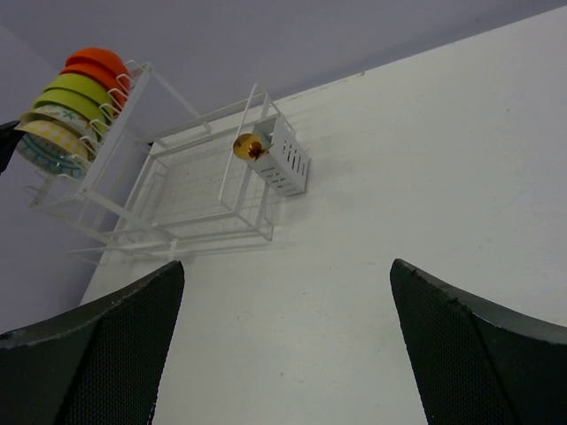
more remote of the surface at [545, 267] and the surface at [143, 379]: surface at [545, 267]
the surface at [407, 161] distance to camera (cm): 54.7
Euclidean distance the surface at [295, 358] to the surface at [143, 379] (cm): 40.3
